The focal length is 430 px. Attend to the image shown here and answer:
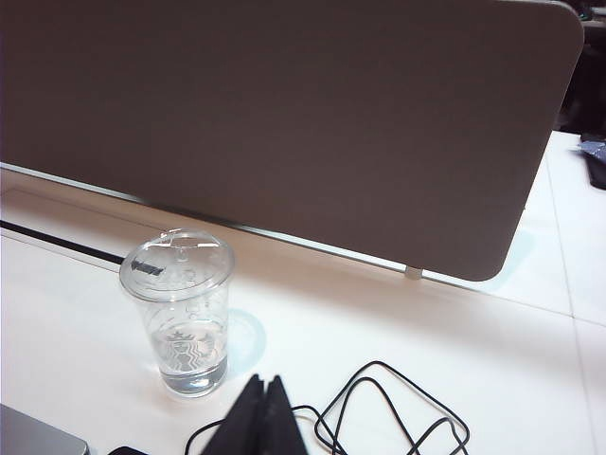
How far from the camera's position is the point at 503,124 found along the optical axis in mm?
425

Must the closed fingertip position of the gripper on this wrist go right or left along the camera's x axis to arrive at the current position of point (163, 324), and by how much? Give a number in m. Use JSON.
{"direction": "left", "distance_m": 0.113}

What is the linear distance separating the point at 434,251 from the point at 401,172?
0.117 meters

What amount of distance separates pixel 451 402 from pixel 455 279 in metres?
0.200

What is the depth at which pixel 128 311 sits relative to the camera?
526 mm

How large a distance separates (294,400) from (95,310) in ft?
0.894

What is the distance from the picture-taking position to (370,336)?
1.654ft

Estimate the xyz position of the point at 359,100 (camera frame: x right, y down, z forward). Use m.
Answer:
(0.055, -0.135, 0.464)

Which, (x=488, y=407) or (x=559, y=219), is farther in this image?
(x=559, y=219)

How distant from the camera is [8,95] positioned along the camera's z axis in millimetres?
667

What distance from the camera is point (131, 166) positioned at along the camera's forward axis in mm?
660

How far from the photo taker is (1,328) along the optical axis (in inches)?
19.54

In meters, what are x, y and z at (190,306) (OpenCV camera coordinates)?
(-0.097, 0.066, 0.356)

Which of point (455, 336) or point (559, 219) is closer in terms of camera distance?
point (455, 336)

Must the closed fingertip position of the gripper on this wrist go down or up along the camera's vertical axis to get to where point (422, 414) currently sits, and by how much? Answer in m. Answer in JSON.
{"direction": "down", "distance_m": 0.147}

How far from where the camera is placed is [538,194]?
80.7 cm

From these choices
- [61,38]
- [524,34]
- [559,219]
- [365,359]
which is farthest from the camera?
[559,219]

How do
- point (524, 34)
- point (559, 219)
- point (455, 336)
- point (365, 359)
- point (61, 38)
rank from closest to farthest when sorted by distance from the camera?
1. point (524, 34)
2. point (365, 359)
3. point (455, 336)
4. point (61, 38)
5. point (559, 219)

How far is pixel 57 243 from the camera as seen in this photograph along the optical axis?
63.7cm

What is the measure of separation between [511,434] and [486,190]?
0.801ft

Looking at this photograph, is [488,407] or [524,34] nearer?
[524,34]

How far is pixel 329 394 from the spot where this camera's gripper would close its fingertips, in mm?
368

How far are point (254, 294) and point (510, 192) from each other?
1.071 feet

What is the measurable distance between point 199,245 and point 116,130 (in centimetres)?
33.5

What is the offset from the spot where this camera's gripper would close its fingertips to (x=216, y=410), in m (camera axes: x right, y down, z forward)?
(-0.080, 0.142, 0.324)

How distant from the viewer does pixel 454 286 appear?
582 millimetres

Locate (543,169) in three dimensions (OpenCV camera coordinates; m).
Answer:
(0.486, -0.118, 0.898)
